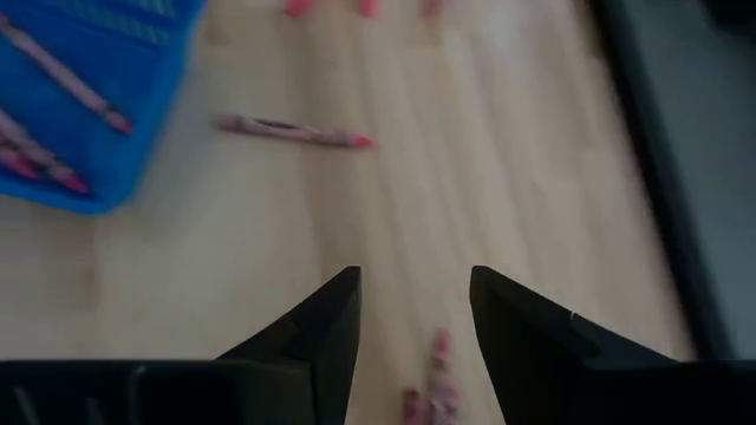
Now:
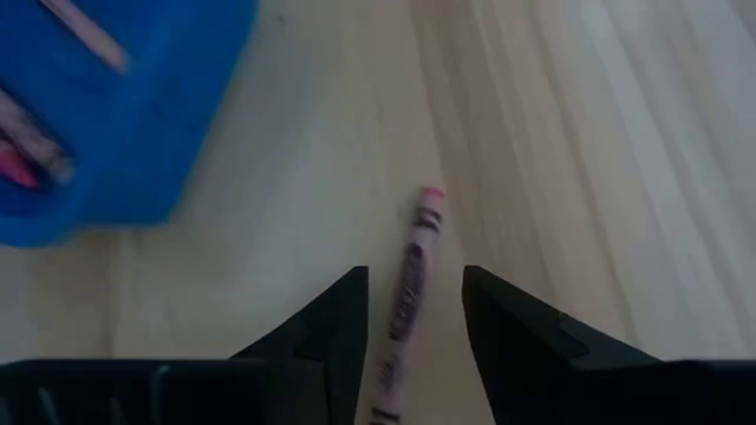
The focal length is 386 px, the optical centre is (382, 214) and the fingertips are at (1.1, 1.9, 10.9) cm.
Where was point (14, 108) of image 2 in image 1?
[18, 128]
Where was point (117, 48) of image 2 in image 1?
[92, 92]
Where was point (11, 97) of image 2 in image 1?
[13, 120]
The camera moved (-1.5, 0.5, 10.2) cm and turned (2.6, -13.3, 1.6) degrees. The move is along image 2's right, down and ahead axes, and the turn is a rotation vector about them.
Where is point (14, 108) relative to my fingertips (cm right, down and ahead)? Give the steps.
Match in image 1: (18, 128)
Lens distortion: small
Corrected for the turn = (18, 128) rotated by (-2.6, 13.3, -1.6) degrees = (159, 166)
Shift in x = 159 - 14 = 145 px
Pixels from centre = 159 - 382 = -223 px
Depth = (focal length * move right - pixels from centre * move ahead) / shift = (386 * (-1.5) - (-223) * 10.2) / 145 = (-579 - (-2274.6)) / 145 = 1695.6 / 145 = 11.7 cm
Right of the camera: about -11.3 cm
Down from the camera: about -3.3 cm
From the fingertips = (right, down, depth) - fingertips = (-11.3, -3.3, 11.7) - (1.1, 1.9, 10.9) = (-12.4, -5.2, 0.8) cm
Is that point where the fingertips would close? no
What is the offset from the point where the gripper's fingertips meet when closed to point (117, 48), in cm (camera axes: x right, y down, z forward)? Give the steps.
Match in image 1: (92, 92)
Lens distortion: small
Corrected for the turn = (92, 92) rotated by (-2.6, 13.3, -1.6) degrees = (213, 131)
Shift in x = 213 - 117 = 96 px
Pixels from centre = 213 - 382 = -169 px
Depth = (focal length * move right - pixels from centre * move ahead) / shift = (386 * (-1.5) - (-169) * 10.2) / 96 = (-579 - (-1723.8)) / 96 = 1144.8 / 96 = 11.9 cm
Right of the camera: about -8.3 cm
Down from the camera: about -5.2 cm
From the fingertips = (right, down, depth) - fingertips = (-8.3, -5.2, 11.9) - (1.1, 1.9, 10.9) = (-9.4, -7.1, 1.0) cm
Is that point where the fingertips would close? no
